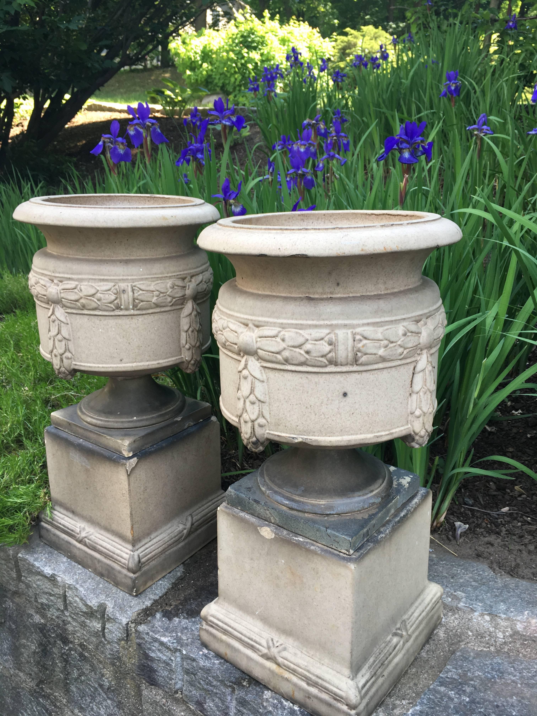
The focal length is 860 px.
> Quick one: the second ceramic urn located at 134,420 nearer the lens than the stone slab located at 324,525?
Nope.
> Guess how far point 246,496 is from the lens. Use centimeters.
151
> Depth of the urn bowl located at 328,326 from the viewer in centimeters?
129
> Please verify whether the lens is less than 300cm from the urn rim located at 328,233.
Yep.
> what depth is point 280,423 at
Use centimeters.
135
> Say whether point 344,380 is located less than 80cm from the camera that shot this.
Nope.
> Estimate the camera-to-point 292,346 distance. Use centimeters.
130
